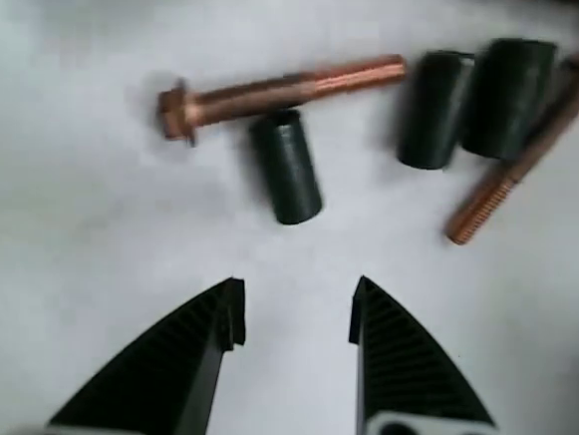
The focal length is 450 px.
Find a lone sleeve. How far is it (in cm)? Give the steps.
Pixel: (287, 168)
Endpoints: (271, 113), (300, 222)
Size in pixels = √((300 - 271)² + (222 - 113)²) = 113 px
True size ≈ 3.7 cm
Distance = focal length × true size / size in pixels = 450 × 3.7 / 113 = 14.7 cm
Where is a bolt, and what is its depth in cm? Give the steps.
Pixel: (277, 91)
Endpoints: (159, 121), (355, 60)
Size in pixels = √((355 - 159)² + (121 - 60)²) = 205 px
True size ≈ 6.4 cm
Distance = focal length × true size / size in pixels = 450 × 6.4 / 205 = 14.0 cm
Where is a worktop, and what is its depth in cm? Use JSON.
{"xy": [67, 219], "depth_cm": 16.7}
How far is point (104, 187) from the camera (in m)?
0.162
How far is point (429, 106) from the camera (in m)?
0.136
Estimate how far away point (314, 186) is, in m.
0.149
